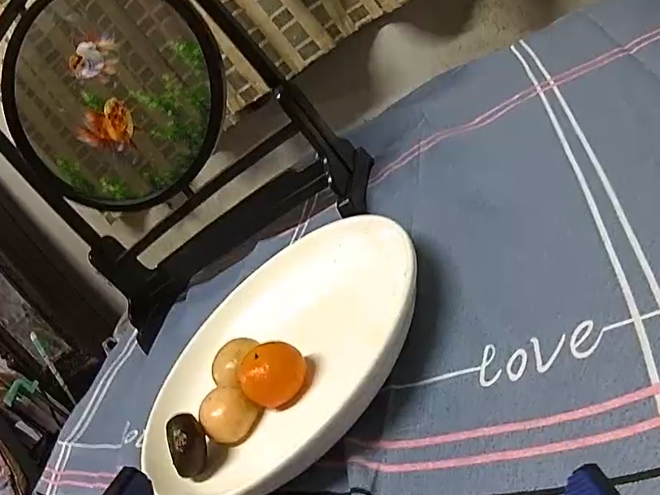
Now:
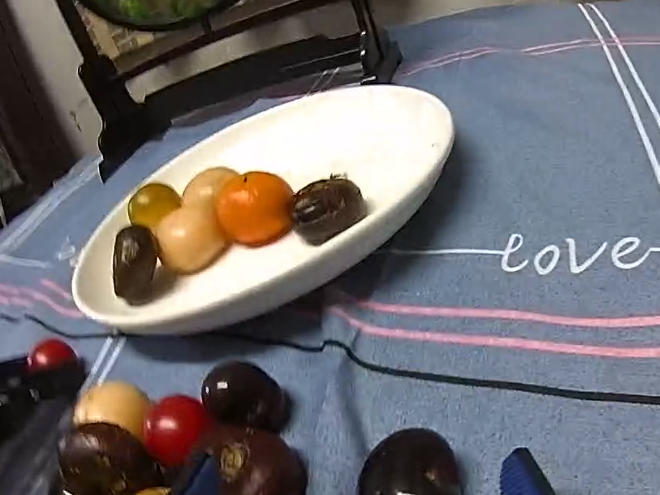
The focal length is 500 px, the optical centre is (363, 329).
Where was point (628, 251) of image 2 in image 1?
[584, 337]
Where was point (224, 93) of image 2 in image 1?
[225, 246]
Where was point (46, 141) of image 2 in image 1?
[82, 305]
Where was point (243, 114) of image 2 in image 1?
[246, 266]
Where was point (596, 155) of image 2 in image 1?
[547, 235]
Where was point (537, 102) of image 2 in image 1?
[489, 188]
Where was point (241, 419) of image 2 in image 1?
out of view
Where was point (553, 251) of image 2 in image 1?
[521, 354]
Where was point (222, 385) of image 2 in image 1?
out of view
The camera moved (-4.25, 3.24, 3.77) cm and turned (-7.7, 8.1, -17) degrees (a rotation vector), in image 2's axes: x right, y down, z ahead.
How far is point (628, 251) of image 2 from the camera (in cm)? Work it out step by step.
In image 1: (584, 337)
Lens distortion: too large to triangulate
Estimated depth: about 18.8 cm
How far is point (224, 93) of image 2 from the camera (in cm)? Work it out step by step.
In image 1: (225, 246)
Lens distortion: too large to triangulate
Estimated depth: about 50.1 cm
